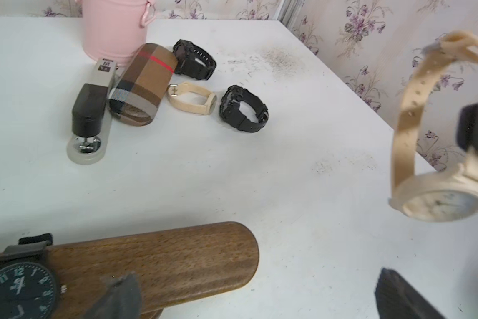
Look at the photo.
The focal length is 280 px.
Sideways move to line up with the beige wristwatch at (178, 89), please. [centimetres]
Answer:
13.0 centimetres to the left.
The beige watch at (445, 196): still ahead of the fingertips after they advance 1 centimetre in the direction they face?
Answer:
Yes.
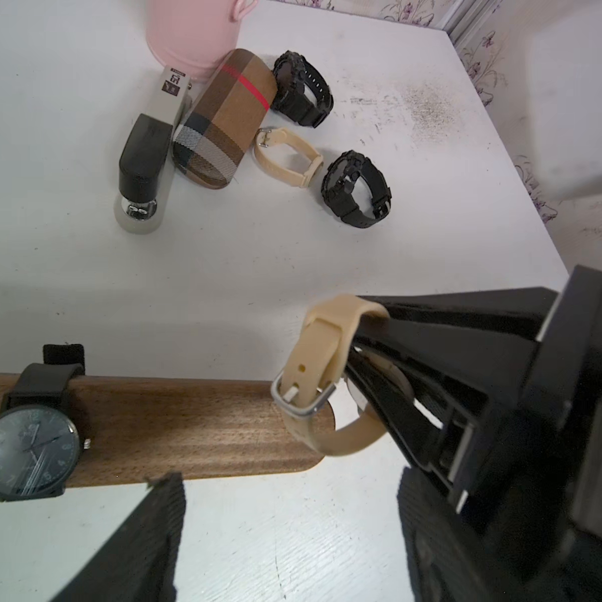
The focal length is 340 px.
Sideways move to line up with the black round-faced wristwatch at (31, 442), please. [centimetres]
Answer:
11.8 centimetres to the left.
The black round-faced wristwatch at (31, 442): still ahead of the fingertips after they advance 3 centimetres in the direction they face?
Answer:
Yes.
